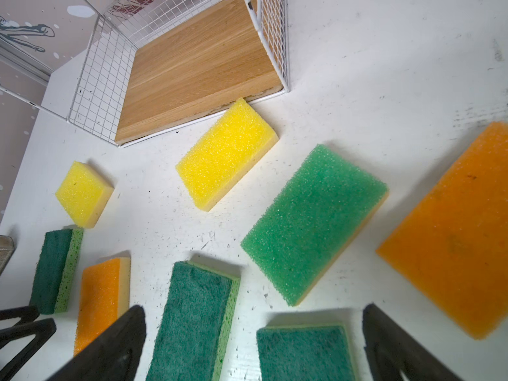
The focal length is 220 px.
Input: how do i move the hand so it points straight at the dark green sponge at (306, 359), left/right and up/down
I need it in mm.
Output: Right 39mm; down 87mm.
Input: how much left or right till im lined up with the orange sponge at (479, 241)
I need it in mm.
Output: Right 141mm.
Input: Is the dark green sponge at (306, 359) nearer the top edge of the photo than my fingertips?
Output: Nope.
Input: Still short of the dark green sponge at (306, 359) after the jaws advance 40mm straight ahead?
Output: Nope.
